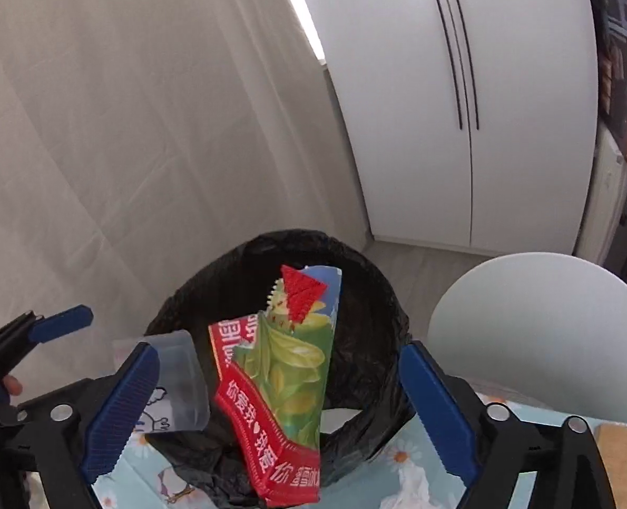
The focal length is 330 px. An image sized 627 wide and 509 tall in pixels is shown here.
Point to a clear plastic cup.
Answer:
(175, 381)

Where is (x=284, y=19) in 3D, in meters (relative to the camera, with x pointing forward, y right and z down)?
(0.855, -0.071, -0.769)

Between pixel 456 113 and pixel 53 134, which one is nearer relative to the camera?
pixel 53 134

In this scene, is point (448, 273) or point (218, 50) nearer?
point (218, 50)

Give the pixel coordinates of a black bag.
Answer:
(371, 307)

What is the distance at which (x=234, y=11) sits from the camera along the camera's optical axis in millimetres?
679

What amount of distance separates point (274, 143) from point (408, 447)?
834 mm

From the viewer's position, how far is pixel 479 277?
1.310 ft

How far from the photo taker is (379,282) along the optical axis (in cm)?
26.5

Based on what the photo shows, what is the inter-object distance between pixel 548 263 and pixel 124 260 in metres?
0.722

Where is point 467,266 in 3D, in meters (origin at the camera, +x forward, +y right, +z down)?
(1.375, 0.710, 0.053)

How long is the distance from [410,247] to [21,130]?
156.4 centimetres

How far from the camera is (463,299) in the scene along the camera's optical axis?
1.359ft

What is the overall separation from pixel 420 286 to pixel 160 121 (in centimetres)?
119.8

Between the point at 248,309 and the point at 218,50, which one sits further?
the point at 218,50

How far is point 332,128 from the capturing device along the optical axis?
46.84 inches

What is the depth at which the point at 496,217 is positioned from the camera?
1.190 metres

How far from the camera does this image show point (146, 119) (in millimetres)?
556

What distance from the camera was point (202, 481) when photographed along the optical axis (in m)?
0.168

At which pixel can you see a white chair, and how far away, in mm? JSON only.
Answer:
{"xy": [545, 334], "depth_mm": 358}
